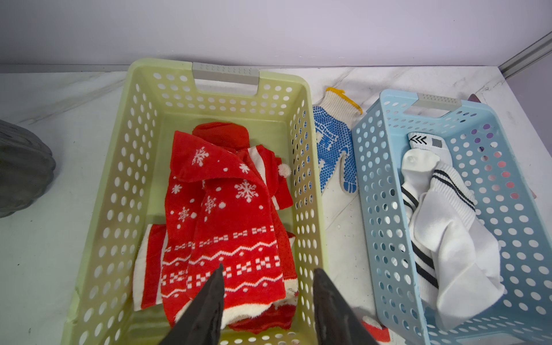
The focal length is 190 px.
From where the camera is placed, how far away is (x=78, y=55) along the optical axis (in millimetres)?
300

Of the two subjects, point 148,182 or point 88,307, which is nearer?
point 88,307

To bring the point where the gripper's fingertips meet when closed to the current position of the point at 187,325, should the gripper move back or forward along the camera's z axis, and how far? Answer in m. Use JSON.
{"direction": "back", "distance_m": 0.039}

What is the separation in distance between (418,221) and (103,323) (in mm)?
358

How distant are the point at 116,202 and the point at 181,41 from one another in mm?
252

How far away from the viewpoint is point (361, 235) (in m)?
0.288

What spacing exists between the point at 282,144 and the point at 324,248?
0.538 feet

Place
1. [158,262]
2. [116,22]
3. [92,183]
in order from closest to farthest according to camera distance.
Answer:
1. [158,262]
2. [92,183]
3. [116,22]

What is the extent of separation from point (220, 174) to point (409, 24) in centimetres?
42.5

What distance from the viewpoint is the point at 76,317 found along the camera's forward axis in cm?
14.4

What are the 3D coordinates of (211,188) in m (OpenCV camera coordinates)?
(-0.058, 0.017, 0.187)

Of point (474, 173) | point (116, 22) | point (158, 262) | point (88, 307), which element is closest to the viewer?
point (88, 307)

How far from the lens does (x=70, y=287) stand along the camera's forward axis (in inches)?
8.35

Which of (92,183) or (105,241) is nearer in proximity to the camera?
(105,241)

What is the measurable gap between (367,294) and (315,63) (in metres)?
0.392

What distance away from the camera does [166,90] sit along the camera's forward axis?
0.249 metres

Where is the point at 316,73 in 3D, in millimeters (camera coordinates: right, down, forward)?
(84, -169, 365)

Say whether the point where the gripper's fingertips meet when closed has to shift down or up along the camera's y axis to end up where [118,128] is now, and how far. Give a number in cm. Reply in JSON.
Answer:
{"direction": "up", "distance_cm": 8.9}

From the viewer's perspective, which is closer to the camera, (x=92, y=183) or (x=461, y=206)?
(x=92, y=183)

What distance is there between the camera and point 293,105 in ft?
0.927

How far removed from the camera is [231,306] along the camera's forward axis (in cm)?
16.0

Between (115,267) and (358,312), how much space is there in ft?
0.946

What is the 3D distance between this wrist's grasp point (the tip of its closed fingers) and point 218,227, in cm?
8.9

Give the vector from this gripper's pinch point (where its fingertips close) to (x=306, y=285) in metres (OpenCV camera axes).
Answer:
(0.039, 0.072, 0.124)

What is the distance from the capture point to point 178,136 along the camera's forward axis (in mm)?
199

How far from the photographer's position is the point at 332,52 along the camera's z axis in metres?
0.383

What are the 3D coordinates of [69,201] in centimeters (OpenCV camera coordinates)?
(-24.7, 3.6, 23.6)
